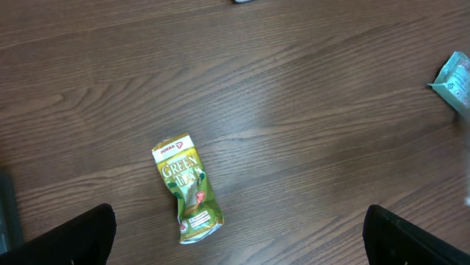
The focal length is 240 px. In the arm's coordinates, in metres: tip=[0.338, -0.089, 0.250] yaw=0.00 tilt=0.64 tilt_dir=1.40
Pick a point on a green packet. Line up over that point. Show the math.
Green packet: at (180, 166)
Where the gripper would land: (213, 187)
Gap right in the image ≈ -0.043 m
Gap up in the image ≈ 0.026 m
Image right, in the arm's axes = (cos(yaw), sin(yaw)) = (cos(0.00), sin(0.00)) = (1.000, 0.000)
Image up, in the arm's axes = (-sin(yaw), cos(yaw)) = (0.000, 1.000)
Move = gap right × image right + gap up × image up = -0.043 × (1.000, 0.000) + 0.026 × (0.000, 1.000) = (-0.043, 0.026) m
New position = tip + move = (0.338, -0.089) + (-0.043, 0.026) = (0.295, -0.063) m
Distance to move = √((-0.043)² + 0.026²) = 0.050 m
Lined up before moving (within 0.02 m)? 0.050 ≥ 0.02, so no
